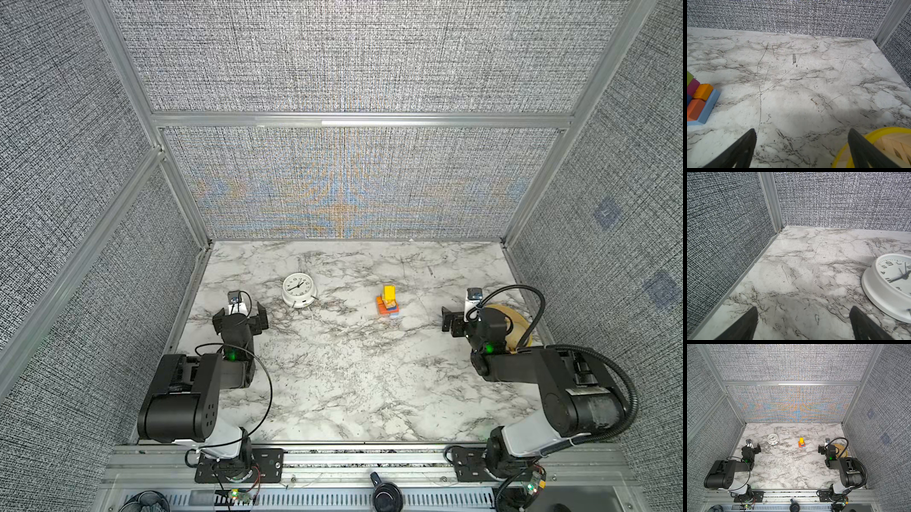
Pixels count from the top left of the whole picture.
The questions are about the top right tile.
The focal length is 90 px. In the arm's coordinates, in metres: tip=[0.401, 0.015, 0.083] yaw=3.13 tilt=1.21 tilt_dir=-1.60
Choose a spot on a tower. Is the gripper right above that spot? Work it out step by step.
Tower: pixel (691, 98)
Where the gripper would land: (800, 148)
Error right in the image ≈ -0.183 m
Error up in the image ≈ 0.061 m
Image right, in the arm's axes = (cos(yaw), sin(yaw)) = (cos(3.13), sin(3.13)) = (-1.000, 0.012)
Image up, in the arm's axes = (-sin(yaw), cos(yaw)) = (-0.012, -1.000)
Move = error right × image right + error up × image up = -0.183 × (-1.000, 0.012) + 0.061 × (-0.012, -1.000) = (0.182, -0.063) m
New position = tip + move = (0.401, 0.015) + (0.182, -0.063) = (0.583, -0.048) m
Distance to move = √(0.182² + (-0.063)²) = 0.193 m
Lined up (within 0.02 m)? 0.193 ≥ 0.02, so no
